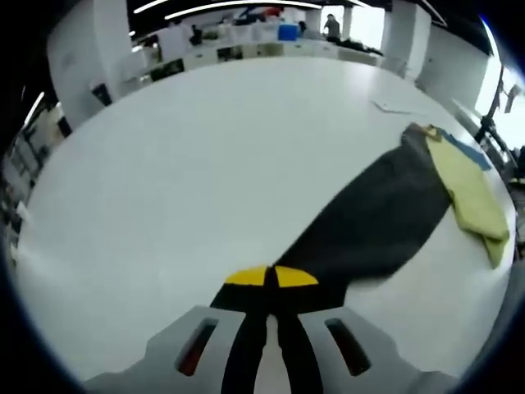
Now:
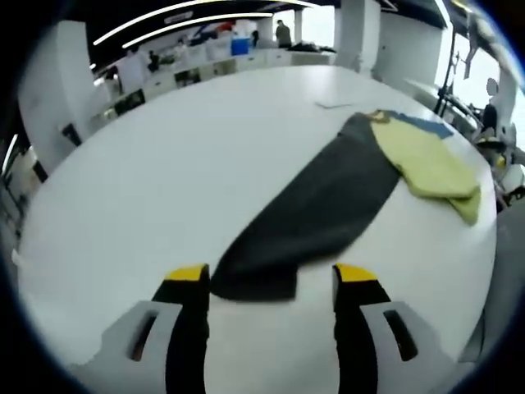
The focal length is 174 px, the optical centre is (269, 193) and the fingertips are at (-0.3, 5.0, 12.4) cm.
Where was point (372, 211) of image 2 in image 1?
[424, 235]
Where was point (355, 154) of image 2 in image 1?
[414, 169]
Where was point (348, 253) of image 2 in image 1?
[397, 276]
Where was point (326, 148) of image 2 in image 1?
[386, 155]
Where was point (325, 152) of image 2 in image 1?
[385, 159]
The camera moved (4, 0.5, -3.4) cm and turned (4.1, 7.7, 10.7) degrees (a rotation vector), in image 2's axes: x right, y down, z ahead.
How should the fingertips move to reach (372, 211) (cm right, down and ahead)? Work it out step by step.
Same point in image 1: (424, 235)
Lens distortion: too large to triangulate
Depth by eye ≈ 19.5 cm
Right of the camera ≈ 13.3 cm
Down from the camera ≈ 2.3 cm
From the fingertips = (right, down, depth) − fingertips = (13.3, 2.3, 19.5) − (-0.3, 5.0, 12.4) = (13.6, -2.7, 7.1) cm
Would the fingertips close on that exact spot? no
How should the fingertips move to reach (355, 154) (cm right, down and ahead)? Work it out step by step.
Same point in image 1: (414, 169)
Lens distortion: too large to triangulate
Depth by eye ≈ 26.8 cm
Right of the camera ≈ 14.8 cm
Down from the camera ≈ -6.6 cm
From the fingertips = (right, down, depth) − fingertips = (14.8, -6.6, 26.8) − (-0.3, 5.0, 12.4) = (15.1, -11.6, 14.4) cm
Would the fingertips close on that exact spot? no
